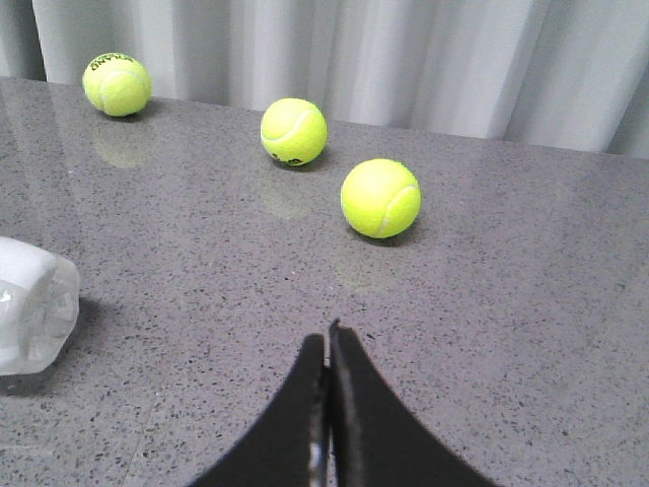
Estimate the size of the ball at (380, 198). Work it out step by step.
Real span ≈ 6.5 cm
Endpoints: (341, 198), (421, 198)
Span in the image = 421 − 341 = 80 px
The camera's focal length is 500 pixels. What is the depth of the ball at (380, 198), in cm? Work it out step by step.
Depth = focal length × real span ÷ span in the image = 500 × 6.5 ÷ 80 = 40.6 cm
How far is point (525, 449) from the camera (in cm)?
27.8
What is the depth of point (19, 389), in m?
0.274
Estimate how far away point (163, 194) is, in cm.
44.6
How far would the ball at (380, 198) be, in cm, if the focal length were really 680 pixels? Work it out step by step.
Depth = focal length × real span ÷ span in the image = 680 × 6.5 ÷ 80 = 55.2 cm
